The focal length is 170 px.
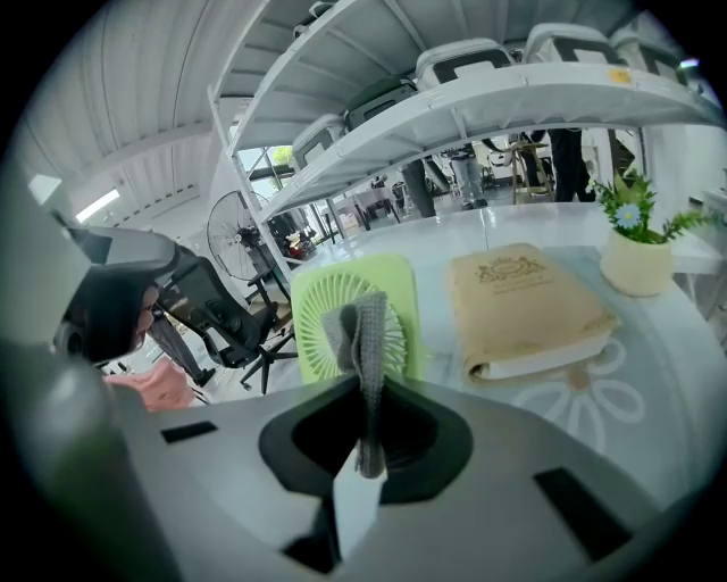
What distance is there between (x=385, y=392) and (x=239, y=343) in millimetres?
1161

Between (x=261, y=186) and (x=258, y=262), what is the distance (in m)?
2.10

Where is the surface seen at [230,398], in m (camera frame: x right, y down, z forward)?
(-1.265, 0.989, 1.114)

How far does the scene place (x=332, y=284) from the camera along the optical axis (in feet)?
0.46

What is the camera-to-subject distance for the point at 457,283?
0.744ft

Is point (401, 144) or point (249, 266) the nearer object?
point (401, 144)

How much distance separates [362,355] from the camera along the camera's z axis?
0.09m

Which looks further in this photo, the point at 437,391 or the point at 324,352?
the point at 324,352

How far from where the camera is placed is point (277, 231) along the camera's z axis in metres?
3.52

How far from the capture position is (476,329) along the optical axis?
150 millimetres

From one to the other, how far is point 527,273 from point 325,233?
4.90 meters

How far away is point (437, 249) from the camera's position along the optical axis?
479 mm

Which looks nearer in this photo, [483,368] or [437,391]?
[437,391]

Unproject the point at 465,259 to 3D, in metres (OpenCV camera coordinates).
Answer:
(0.162, -0.049, 0.270)

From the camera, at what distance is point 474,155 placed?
1.94 m

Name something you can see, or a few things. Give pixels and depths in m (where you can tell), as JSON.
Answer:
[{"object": "green fan", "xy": [309, 324], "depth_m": 0.156}, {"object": "small potted plant", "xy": [636, 244]}, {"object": "tan book", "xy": [528, 308], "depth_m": 0.136}]

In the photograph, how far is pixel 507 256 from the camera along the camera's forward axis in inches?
8.81

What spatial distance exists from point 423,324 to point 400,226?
84.9cm
